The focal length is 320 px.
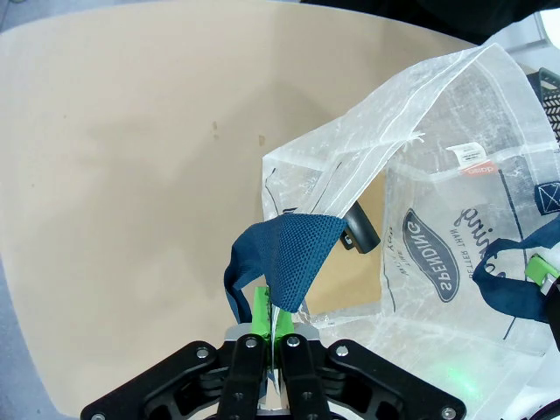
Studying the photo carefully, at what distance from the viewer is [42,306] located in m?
0.337

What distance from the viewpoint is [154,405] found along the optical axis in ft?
0.247

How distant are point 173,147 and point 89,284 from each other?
0.675ft

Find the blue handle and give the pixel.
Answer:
[284, 248]

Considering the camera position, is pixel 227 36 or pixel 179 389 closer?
pixel 179 389

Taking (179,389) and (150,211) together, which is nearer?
(179,389)

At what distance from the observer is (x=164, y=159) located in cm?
36.7

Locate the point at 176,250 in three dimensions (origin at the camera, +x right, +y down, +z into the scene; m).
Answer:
(-0.120, 0.042, 0.380)

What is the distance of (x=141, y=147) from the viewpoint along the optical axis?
0.358m

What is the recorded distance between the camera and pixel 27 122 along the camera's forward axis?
0.312 meters

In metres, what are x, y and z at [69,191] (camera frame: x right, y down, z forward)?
(-0.253, -0.032, 0.338)

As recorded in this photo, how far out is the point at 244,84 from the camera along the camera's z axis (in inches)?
15.04

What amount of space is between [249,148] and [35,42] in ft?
1.145

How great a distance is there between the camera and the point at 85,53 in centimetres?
32.5

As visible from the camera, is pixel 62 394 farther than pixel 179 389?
Yes

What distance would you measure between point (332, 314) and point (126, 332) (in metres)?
0.280

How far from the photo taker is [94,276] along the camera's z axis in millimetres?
354
